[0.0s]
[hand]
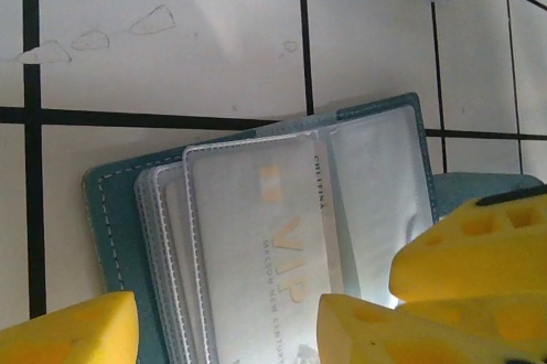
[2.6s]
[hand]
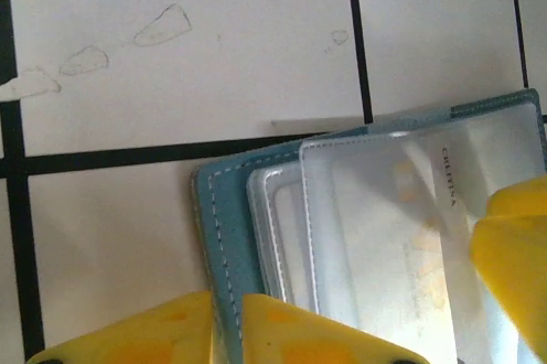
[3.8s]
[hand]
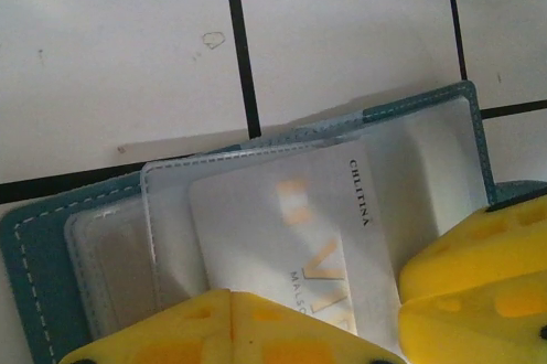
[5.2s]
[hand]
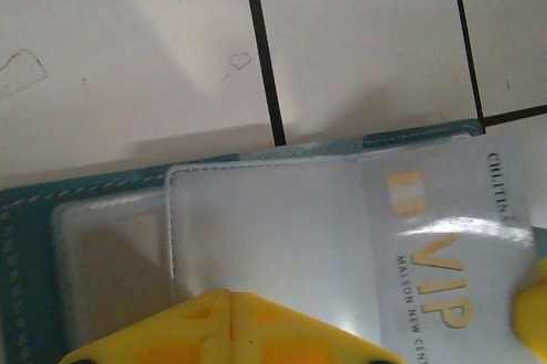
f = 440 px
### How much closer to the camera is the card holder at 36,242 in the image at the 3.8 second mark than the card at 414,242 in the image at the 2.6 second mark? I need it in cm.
3.7

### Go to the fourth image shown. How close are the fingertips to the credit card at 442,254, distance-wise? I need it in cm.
6.3

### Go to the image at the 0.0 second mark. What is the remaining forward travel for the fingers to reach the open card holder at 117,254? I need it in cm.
2.1

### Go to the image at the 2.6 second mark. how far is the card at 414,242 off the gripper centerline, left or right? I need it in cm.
right: 5.3

